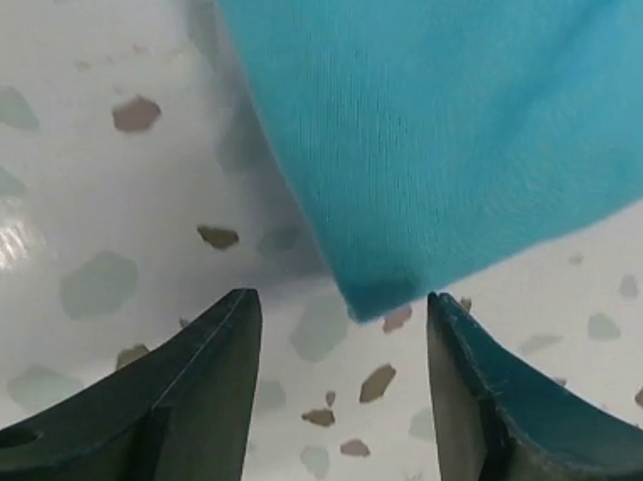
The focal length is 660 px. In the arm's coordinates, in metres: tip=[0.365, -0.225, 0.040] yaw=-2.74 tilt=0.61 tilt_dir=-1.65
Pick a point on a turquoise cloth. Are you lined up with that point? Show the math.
Turquoise cloth: at (514, 4)
Spot straight below the gripper: (332, 287)
Error right in the picture ≈ 0.042 m
Error up in the picture ≈ 0.065 m
Picture right, in the arm's axes = (cos(yaw), sin(yaw)) = (cos(-2.74), sin(-2.74)) = (-0.920, -0.391)
Picture up, in the arm's axes = (-sin(yaw), cos(yaw)) = (0.391, -0.920)
Move = error right * picture right + error up * picture up = 0.042 * (-0.920, -0.391) + 0.065 * (0.391, -0.920) = (-0.013, -0.076) m
Target = tip + move = (0.365, -0.225) + (-0.013, -0.076) = (0.352, -0.301) m
Distance to move = sqrt((-0.013)^2 + (-0.076)^2) = 0.077 m
Lined up (within 0.02 m)? 0.077 >= 0.02, so no
